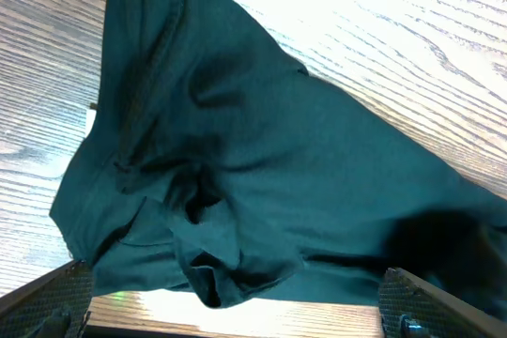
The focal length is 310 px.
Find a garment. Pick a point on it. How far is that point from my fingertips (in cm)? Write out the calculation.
Where the fingertips would meet: pixel (234, 277), depth ≈ 9.5 cm
Garment: pixel (293, 178), depth ≈ 22.7 cm
Forward = object depth − fingertip depth = 22.7 − 9.5 = 13.2 cm
Right of the fingertips ≈ 4.2 cm
Down from the fingertips ≈ -2.7 cm
Distance = √(forward² + right² + down²) = √(13.2² + 4.2² + (-2.7)²) = 14.1 cm
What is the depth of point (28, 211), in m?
0.23
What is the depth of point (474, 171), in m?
0.26
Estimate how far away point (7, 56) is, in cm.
17.3
